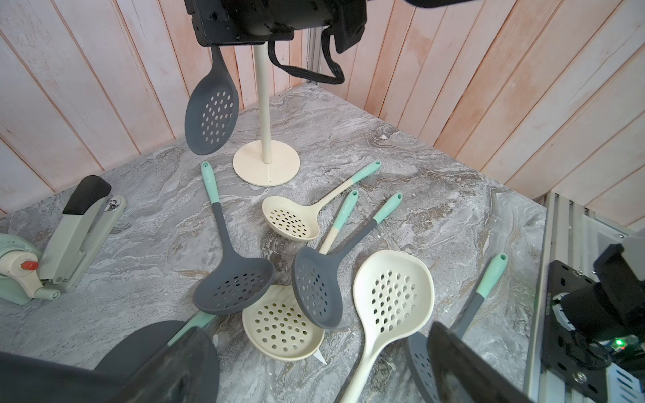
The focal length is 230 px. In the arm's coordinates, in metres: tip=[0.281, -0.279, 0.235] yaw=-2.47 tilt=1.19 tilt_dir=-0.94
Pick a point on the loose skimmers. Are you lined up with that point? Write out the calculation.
Loose skimmers: pixel (392, 265)
Going straight down, the gripper lands at: (299, 387)
Gap right in the image ≈ 0.128 m
Gap up in the image ≈ 0.131 m
Image right, in the arm's axes = (cos(yaw), sin(yaw)) = (cos(-2.47), sin(-2.47)) = (-0.783, -0.622)
Image up, in the arm's axes = (-sin(yaw), cos(yaw)) = (0.622, -0.783)
Move = gap right · image right + gap up · image up = 0.128 · (-0.783, -0.622) + 0.131 · (0.622, -0.783) = (-0.019, -0.182) m
Goal = tip + move = (0.281, -0.279) + (-0.019, -0.182) = (0.262, -0.461) m
Length of the move = √((-0.019)² + (-0.182)²) = 0.183 m
Lined up (within 0.02 m)? 0.183 ≥ 0.02, so no
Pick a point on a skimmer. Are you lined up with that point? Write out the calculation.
Skimmer: pixel (212, 115)
Going straight down, the gripper lands at: (299, 387)
Gap right in the image ≈ -0.126 m
Gap up in the image ≈ 0.243 m
Image right, in the arm's axes = (cos(yaw), sin(yaw)) = (cos(-2.47), sin(-2.47)) = (-0.783, -0.622)
Image up, in the arm's axes = (-sin(yaw), cos(yaw)) = (0.622, -0.783)
Move = gap right · image right + gap up · image up = -0.126 · (-0.783, -0.622) + 0.243 · (0.622, -0.783) = (0.250, -0.112) m
Goal = tip + move = (0.281, -0.279) + (0.250, -0.112) = (0.531, -0.391) m
Length of the move = √(0.250² + (-0.112)²) = 0.274 m
Lined up (within 0.02 m)? 0.274 ≥ 0.02, so no
